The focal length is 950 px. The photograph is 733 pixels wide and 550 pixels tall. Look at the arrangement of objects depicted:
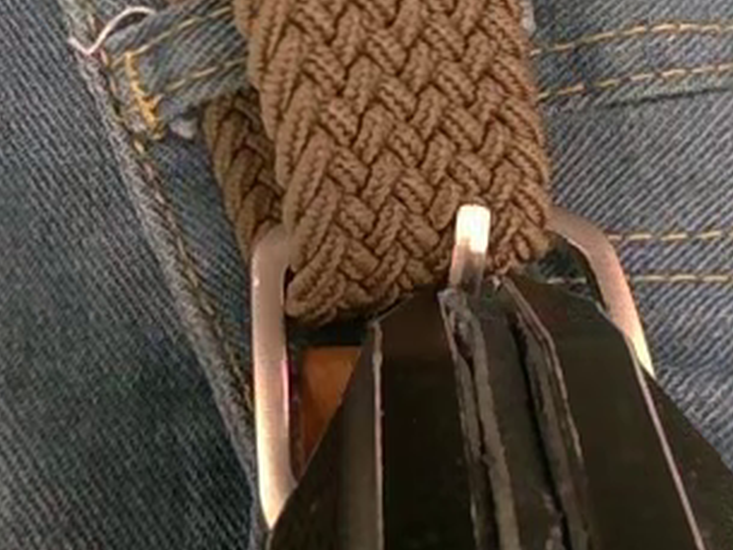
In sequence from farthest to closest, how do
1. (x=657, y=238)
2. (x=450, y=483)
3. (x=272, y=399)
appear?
(x=657, y=238), (x=272, y=399), (x=450, y=483)

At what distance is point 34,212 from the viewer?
0.399 ft

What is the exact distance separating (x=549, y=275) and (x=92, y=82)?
0.064 meters

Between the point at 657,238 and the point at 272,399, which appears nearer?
the point at 272,399

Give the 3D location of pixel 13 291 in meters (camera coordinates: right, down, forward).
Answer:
(-0.043, 0.002, 0.118)

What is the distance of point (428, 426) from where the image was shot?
2.65 inches

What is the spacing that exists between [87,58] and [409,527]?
8.9 cm

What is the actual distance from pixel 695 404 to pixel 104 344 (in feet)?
0.227

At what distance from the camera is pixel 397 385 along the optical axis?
0.072 m

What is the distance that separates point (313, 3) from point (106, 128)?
4.3 cm

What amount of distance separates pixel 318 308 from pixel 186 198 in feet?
0.092

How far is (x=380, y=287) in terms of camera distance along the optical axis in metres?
0.098

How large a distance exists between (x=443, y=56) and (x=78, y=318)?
0.179 ft

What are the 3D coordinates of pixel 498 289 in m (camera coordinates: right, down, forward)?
(0.013, 0.001, 0.090)

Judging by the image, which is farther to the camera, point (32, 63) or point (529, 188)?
point (32, 63)

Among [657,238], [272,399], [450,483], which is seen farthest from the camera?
[657,238]

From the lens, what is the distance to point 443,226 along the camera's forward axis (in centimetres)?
9.7

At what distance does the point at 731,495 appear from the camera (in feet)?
0.206

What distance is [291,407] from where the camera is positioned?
96 millimetres

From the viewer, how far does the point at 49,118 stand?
0.126 metres

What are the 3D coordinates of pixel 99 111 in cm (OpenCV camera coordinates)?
(-3.4, -2.1, 12.5)

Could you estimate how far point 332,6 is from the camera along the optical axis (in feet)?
0.305

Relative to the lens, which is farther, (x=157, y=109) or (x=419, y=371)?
(x=157, y=109)
